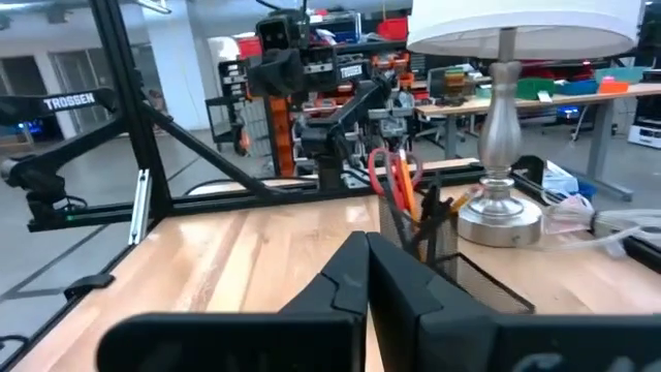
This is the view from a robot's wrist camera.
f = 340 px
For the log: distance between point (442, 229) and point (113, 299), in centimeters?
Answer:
Around 43 centimeters.
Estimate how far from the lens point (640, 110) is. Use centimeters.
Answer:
Approximately 330 centimeters.
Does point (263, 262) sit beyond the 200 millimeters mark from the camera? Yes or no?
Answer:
Yes
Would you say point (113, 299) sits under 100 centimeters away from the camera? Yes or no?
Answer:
Yes
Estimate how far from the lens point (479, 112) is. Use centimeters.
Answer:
222 centimeters.
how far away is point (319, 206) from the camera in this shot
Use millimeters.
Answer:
It's 673 millimeters away.
